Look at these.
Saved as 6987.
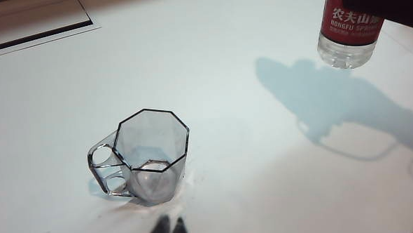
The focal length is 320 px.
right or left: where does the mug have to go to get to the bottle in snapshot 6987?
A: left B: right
B: right
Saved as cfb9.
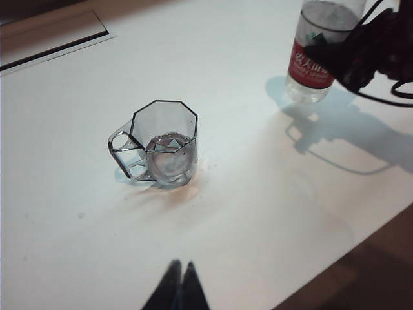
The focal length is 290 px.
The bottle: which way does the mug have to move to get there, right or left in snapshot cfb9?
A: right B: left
A: right
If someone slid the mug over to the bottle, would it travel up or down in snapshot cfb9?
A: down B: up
B: up
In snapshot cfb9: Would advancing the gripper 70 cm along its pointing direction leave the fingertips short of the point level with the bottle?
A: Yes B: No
B: No
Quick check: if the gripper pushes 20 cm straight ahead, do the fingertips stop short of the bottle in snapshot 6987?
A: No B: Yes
B: Yes
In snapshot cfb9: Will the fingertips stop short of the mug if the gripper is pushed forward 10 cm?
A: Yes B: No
A: Yes
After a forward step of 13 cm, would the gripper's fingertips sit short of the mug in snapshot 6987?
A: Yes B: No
A: Yes
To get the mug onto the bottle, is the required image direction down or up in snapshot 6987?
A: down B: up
B: up
